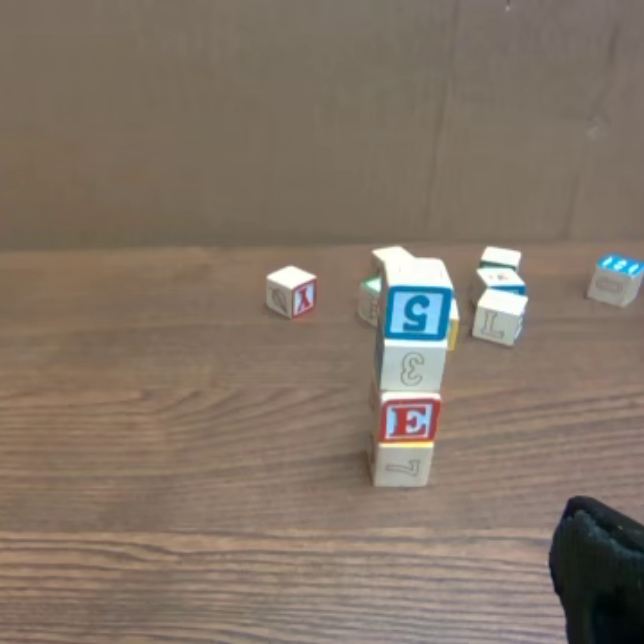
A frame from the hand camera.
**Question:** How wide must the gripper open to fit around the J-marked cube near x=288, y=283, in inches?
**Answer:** around 1.6 inches

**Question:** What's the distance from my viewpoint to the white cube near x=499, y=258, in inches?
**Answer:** around 19.6 inches

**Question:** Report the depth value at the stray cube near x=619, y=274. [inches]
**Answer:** around 18.5 inches

